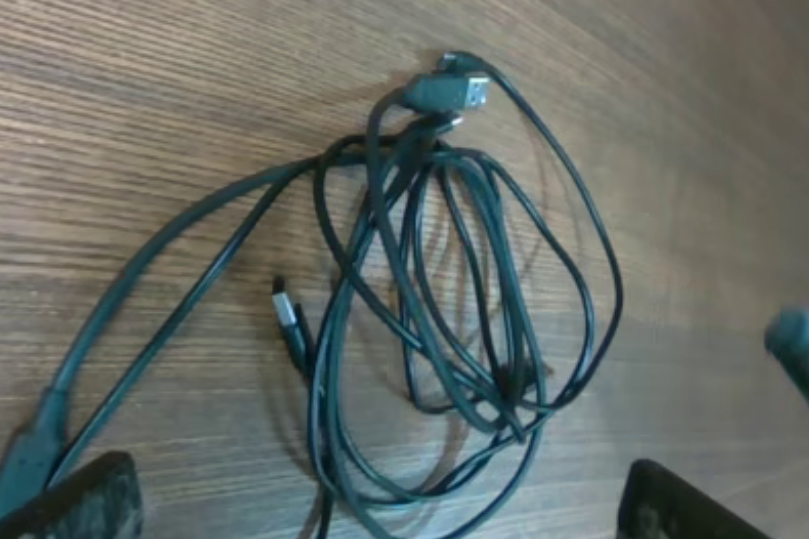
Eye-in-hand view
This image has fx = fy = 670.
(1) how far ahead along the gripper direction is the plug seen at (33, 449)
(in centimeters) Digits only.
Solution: 6.1
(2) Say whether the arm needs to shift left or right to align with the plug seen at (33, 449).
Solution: left
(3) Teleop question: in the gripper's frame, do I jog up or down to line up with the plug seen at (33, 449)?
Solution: down
